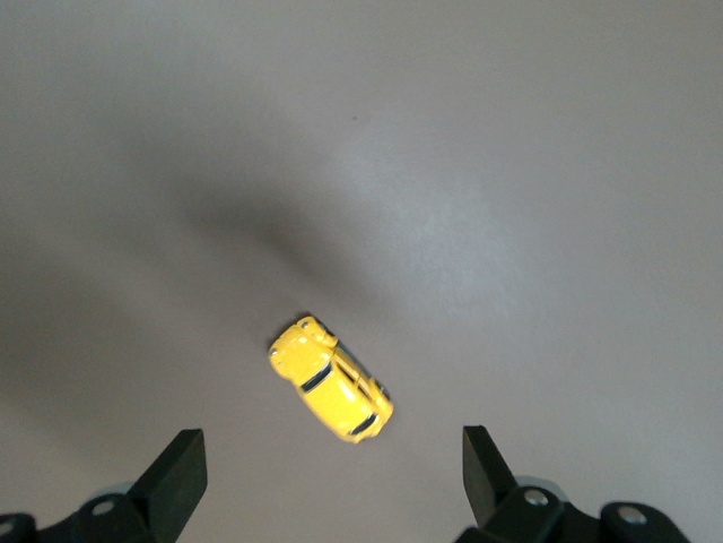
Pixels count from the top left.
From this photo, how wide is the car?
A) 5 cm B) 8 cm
A)
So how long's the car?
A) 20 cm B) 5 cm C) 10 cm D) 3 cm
C)
